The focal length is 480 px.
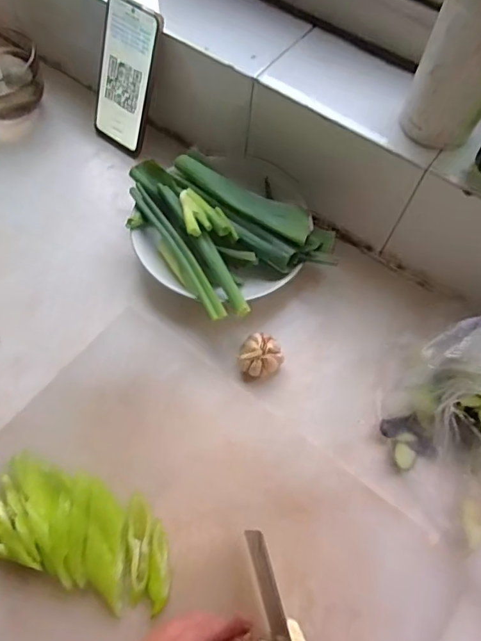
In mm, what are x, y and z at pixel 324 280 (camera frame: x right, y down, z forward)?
(100, -49, 579)

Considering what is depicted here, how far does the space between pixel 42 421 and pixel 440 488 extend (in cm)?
37.4

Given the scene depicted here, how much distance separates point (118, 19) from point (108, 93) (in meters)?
0.083

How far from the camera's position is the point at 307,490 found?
443 mm

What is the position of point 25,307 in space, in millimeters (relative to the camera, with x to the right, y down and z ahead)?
(-230, -14, 514)

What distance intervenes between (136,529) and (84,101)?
54.5cm

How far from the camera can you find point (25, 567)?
15.66 inches

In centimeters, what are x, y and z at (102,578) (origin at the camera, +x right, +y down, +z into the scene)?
(-10.9, 20.5, 38.8)

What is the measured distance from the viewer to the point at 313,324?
53.7 cm

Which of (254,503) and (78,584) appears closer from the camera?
(78,584)

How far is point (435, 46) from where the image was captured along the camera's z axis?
407 millimetres

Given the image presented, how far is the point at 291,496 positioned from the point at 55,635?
22.1 centimetres

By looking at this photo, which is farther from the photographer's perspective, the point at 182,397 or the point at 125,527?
the point at 182,397

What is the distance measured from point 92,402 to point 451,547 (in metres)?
0.349

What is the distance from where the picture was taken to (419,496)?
1.459 ft

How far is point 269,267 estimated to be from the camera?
1.766 feet

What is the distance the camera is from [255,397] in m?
0.482

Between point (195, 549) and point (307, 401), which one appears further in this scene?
point (307, 401)

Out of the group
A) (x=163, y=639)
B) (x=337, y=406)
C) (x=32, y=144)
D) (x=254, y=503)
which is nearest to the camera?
(x=163, y=639)

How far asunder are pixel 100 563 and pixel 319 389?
250 millimetres

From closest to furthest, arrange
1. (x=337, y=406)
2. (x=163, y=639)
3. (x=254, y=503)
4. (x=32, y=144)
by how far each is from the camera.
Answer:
(x=163, y=639) → (x=254, y=503) → (x=337, y=406) → (x=32, y=144)

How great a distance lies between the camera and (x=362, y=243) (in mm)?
576

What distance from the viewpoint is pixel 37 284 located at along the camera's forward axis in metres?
0.529
